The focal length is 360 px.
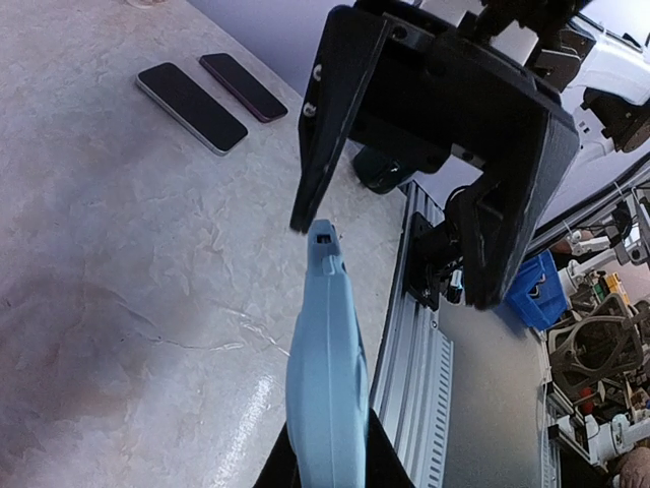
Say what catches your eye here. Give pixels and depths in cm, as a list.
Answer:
- blue case [325, 375]: 5.6 cm

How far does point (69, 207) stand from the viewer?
23.1 cm

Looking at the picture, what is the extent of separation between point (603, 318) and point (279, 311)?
2311mm

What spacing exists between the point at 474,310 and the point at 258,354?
0.455 metres

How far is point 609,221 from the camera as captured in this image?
615 millimetres

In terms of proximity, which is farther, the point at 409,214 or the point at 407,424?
the point at 409,214

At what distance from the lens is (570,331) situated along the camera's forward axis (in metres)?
1.907

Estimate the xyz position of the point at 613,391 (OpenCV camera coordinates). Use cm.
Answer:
(246.3, 125.8, 219.2)

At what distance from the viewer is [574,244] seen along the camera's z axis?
107.4 cm

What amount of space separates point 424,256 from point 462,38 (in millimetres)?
438

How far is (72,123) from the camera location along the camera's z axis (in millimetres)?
263

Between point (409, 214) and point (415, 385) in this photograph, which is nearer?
point (415, 385)

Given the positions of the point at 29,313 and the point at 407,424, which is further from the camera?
the point at 407,424

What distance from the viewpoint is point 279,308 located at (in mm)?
327

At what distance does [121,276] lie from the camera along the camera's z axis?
0.780ft

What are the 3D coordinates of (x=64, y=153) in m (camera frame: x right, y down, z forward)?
(-0.226, -0.079, 0.246)

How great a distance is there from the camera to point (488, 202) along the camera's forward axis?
5.43 inches

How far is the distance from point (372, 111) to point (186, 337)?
8.09 inches
